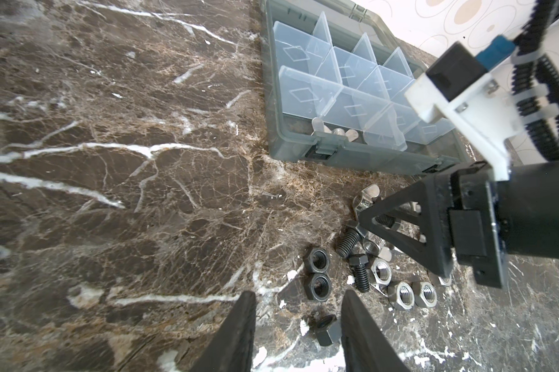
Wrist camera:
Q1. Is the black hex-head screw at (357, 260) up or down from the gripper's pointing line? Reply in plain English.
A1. In gripper coordinates, the vertical direction toward the black hex-head screw at (357, 260) is down.

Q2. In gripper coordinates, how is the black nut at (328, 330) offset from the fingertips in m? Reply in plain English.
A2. I can touch the black nut at (328, 330) with my fingertips by moving 0.023 m right, 0.079 m down and 0.034 m forward.

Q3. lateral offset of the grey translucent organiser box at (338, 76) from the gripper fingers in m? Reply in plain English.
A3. I need to move sideways to line up with the grey translucent organiser box at (338, 76), and the move is 0.046 m right.

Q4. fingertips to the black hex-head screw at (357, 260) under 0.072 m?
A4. no

